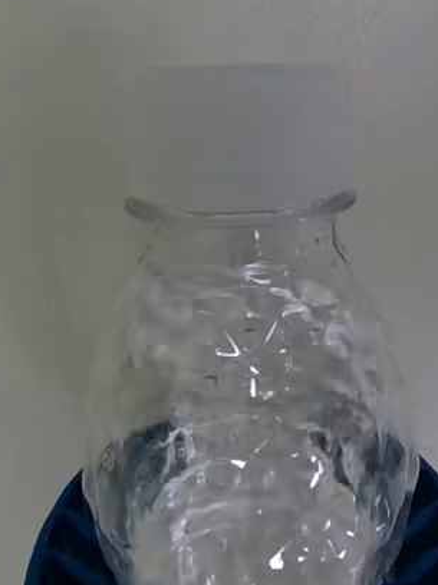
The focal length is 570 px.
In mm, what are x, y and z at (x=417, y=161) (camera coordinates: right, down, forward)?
(40, -26, 110)

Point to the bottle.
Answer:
(256, 427)

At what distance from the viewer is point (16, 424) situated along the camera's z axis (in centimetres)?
14.6

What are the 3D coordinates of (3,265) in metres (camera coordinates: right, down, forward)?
(-0.048, -0.006, 0.129)

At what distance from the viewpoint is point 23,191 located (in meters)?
0.12

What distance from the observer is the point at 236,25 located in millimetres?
103

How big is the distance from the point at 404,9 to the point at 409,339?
0.228 feet

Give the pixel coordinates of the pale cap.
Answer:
(240, 128)

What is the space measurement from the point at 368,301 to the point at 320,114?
42 millimetres

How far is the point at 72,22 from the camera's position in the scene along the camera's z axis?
106 millimetres

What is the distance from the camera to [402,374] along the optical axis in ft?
0.43

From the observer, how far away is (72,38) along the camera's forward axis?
10.8 cm

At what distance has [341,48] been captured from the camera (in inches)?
4.07

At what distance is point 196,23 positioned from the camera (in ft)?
0.34

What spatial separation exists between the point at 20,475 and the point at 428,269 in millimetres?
114

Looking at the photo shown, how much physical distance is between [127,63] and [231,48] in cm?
2.1
